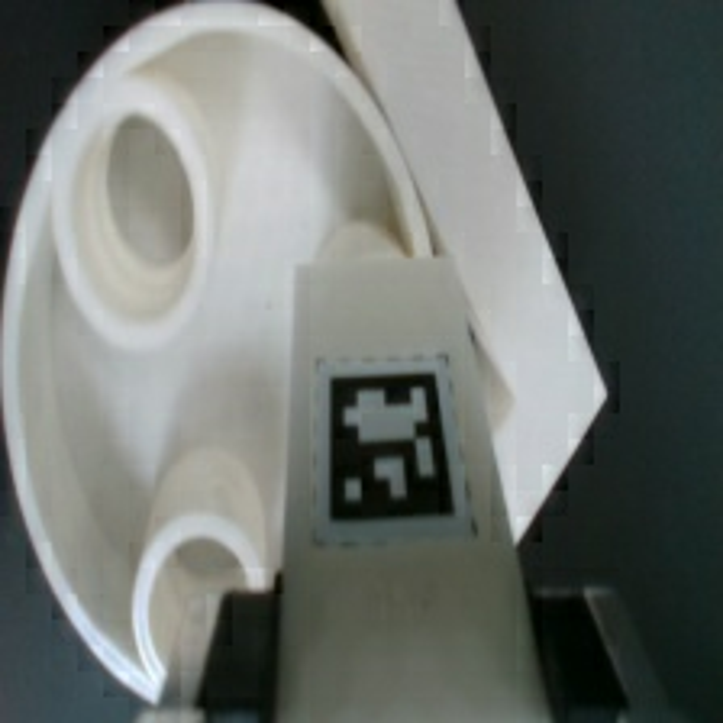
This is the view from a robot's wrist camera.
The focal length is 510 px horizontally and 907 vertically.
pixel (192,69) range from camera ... 4.7in
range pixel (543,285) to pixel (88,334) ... 4.7in
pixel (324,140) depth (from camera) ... 5.3in
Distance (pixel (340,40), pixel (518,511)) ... 3.5in
